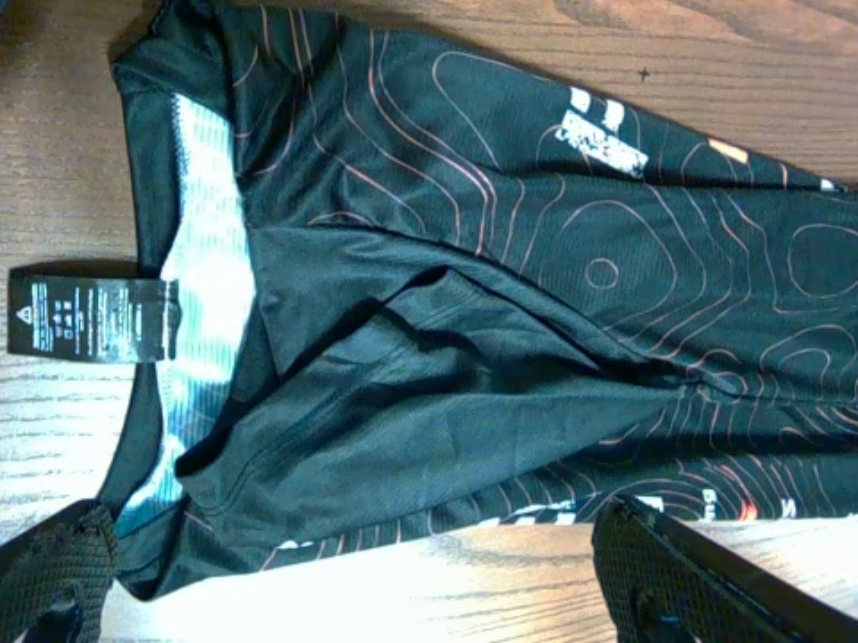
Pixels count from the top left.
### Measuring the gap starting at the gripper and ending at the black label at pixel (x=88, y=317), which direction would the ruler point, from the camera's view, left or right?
Left.

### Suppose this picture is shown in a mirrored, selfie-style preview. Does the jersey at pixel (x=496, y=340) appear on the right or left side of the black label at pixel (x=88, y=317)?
Left.

